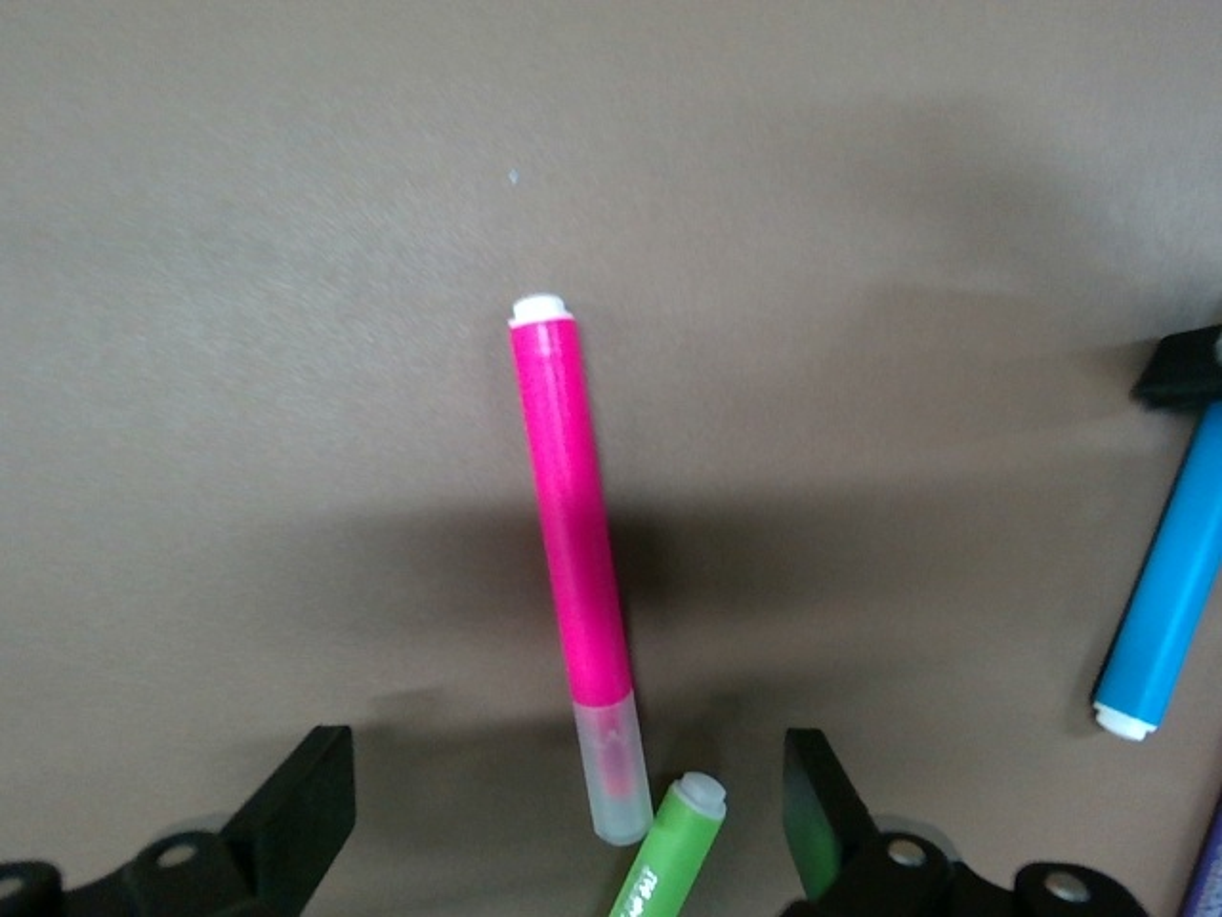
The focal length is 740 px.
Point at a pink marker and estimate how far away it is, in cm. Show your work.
Pixel: (545, 339)
Opposite edges: (538, 297), (628, 844)
Span in the image = sqrt((628 - 538)^2 + (844 - 297)^2) = 554 px
Real span: about 12.9 cm
Distance = focal length * real span / span in the image = 740 * 12.9 / 554 = 17.2 cm
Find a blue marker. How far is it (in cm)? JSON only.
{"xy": [1186, 553], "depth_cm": 19.2}
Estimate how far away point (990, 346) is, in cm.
18.8
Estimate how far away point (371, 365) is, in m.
0.166
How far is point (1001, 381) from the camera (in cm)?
19.0
